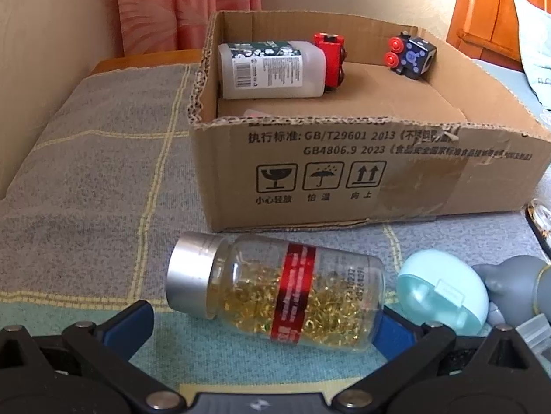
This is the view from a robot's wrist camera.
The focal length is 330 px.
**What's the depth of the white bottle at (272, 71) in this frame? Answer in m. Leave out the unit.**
0.227

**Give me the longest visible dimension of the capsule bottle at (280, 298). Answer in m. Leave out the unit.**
0.089

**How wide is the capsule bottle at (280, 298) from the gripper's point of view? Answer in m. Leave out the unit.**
0.041

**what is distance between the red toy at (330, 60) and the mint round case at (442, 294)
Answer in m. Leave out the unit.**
0.210

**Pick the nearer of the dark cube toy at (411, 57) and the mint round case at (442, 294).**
mint round case

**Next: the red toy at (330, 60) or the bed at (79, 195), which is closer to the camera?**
bed

